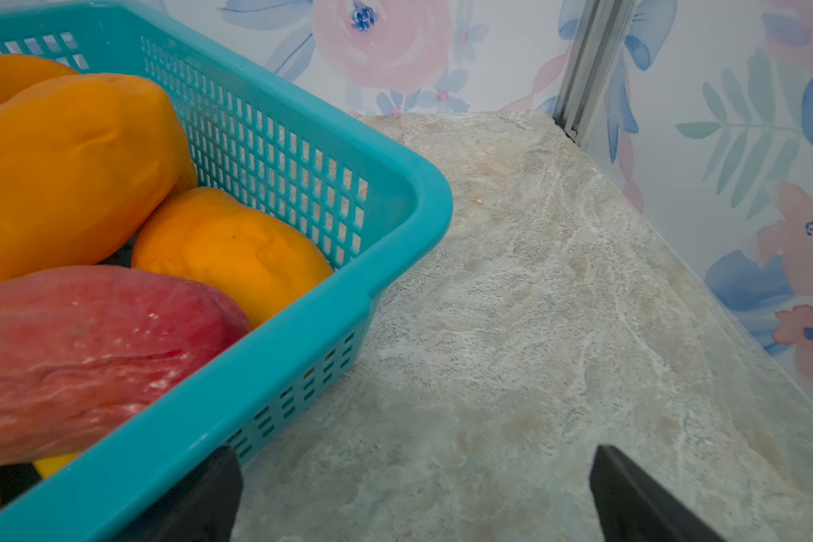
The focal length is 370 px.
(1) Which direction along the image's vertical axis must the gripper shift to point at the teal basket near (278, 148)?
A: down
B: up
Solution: B
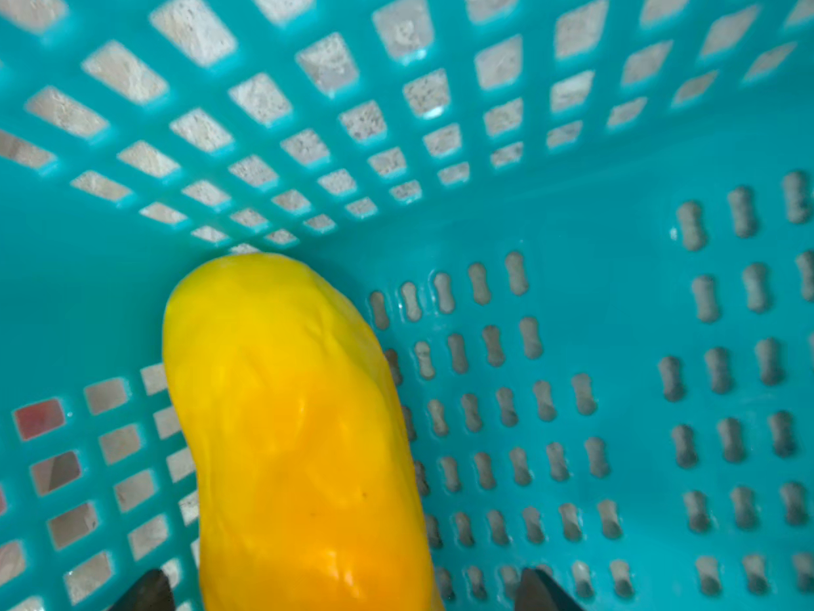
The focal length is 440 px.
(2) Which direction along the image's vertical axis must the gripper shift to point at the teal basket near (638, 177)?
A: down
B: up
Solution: B
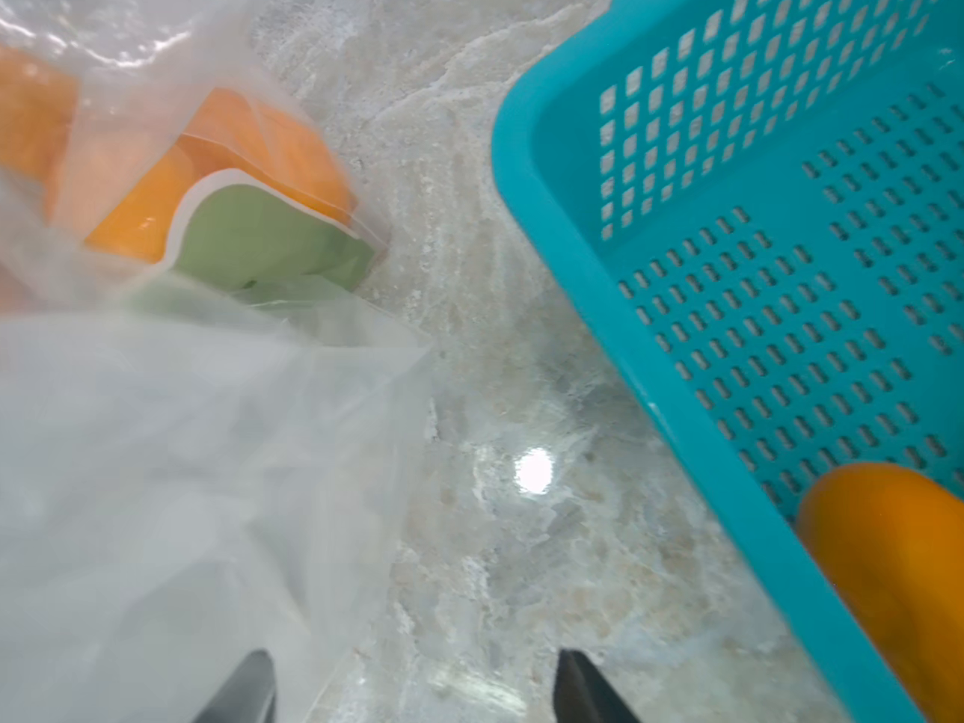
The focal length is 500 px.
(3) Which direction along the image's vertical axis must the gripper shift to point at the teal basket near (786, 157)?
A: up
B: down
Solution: A
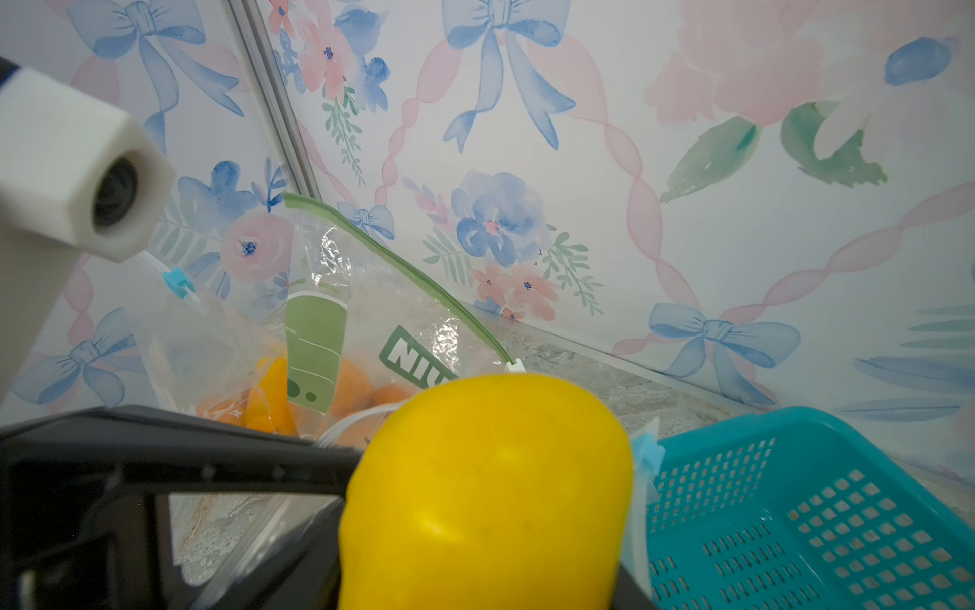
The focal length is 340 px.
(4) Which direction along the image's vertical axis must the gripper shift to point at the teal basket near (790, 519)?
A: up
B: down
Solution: B
